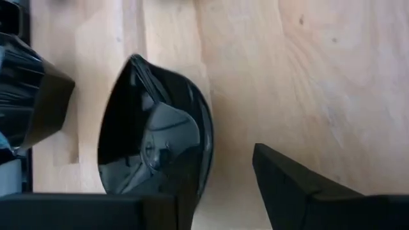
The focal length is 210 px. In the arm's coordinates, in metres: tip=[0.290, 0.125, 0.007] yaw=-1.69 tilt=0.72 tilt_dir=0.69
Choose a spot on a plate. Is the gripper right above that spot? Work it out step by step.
Plate: at (154, 147)
Where the gripper would land: (233, 151)
Offset right in the picture ≈ -0.032 m
Offset up in the picture ≈ 0.002 m
Picture right, in the arm's axes = (cos(yaw), sin(yaw)) = (cos(-1.69), sin(-1.69)) = (-0.119, -0.993)
Picture up, in the arm's axes = (-sin(yaw), cos(yaw)) = (0.993, -0.119)
Move = offset right × picture right + offset up × picture up = -0.032 × (-0.119, -0.993) + 0.002 × (0.993, -0.119) = (0.006, 0.032) m
Goal = tip + move = (0.290, 0.125) + (0.006, 0.032) = (0.296, 0.157) m
Length of the move = √(0.006² + 0.032²) = 0.033 m
Lined up (within 0.02 m)? 0.033 ≥ 0.02, so no
